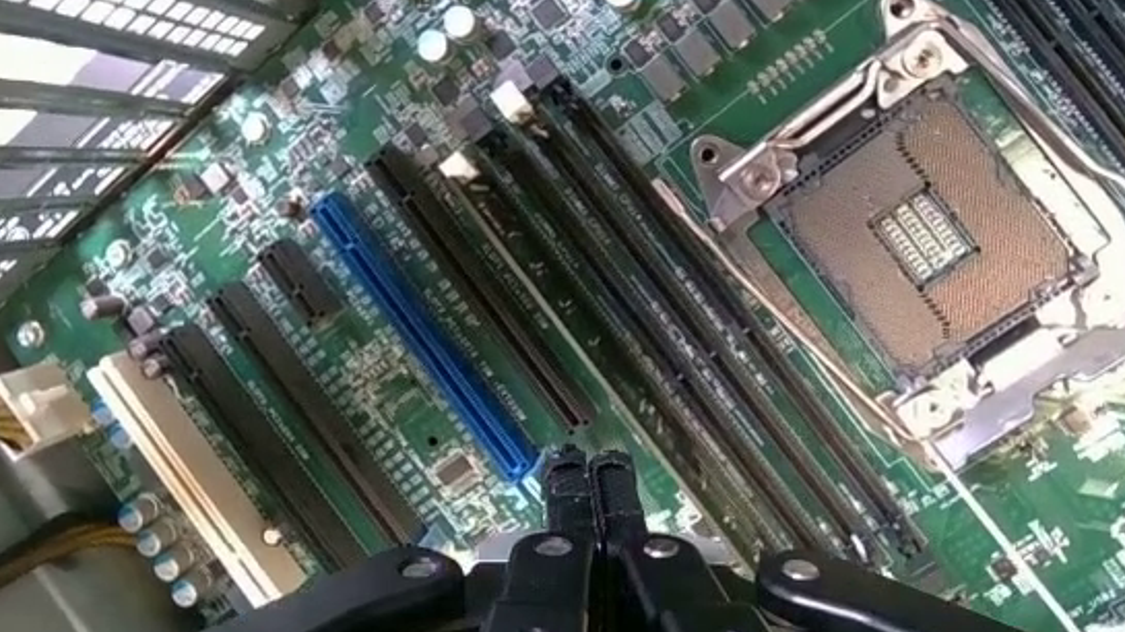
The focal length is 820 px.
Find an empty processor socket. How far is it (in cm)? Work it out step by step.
Position in the image: (923, 236)
Edges: (853, 143), (998, 331)
Size in pixels = sqrt((998 - 853)^2 + (331 - 143)^2) = 237 px
True size: about 5.7 cm
Depth = focal length * true size / size in pixels = 820 * 5.7 / 237 = 19.7 cm
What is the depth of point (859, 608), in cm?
9.4
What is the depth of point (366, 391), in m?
0.231
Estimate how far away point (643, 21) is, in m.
0.205
